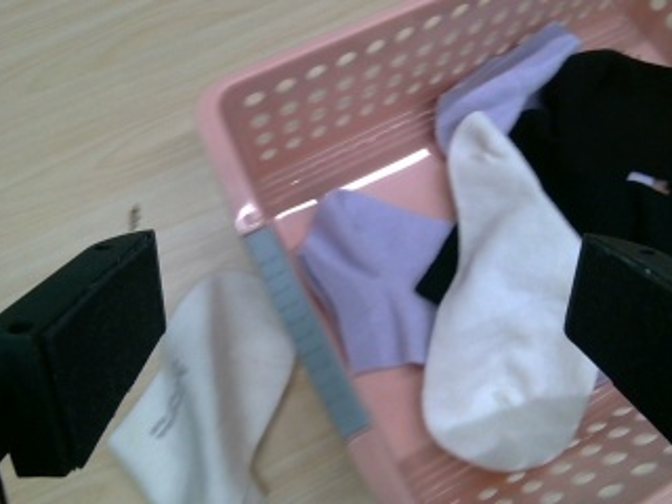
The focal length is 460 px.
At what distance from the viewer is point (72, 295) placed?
0.227 ft

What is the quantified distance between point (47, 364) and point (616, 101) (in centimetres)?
30.4

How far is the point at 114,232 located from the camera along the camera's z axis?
25.4 cm

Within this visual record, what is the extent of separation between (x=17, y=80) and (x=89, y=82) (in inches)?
1.75

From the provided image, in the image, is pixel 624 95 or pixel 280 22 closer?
pixel 624 95

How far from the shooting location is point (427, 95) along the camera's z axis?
0.266 metres

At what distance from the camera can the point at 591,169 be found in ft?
0.761

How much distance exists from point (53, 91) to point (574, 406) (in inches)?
13.25

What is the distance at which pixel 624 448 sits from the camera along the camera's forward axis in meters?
0.182

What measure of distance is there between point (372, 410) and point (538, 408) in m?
0.079

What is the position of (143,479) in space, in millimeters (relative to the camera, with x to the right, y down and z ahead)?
(-94, 111, 221)

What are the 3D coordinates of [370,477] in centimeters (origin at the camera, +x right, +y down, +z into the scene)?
(1.1, 7.3, 14.7)

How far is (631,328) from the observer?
8.2cm

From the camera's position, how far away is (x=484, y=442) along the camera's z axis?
8.08 inches

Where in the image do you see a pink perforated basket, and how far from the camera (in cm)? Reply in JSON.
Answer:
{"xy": [328, 103], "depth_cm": 22.7}

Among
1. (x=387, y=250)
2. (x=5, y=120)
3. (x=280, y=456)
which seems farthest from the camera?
(x=5, y=120)

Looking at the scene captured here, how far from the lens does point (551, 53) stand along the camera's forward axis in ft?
0.827

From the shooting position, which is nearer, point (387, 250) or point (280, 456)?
point (280, 456)
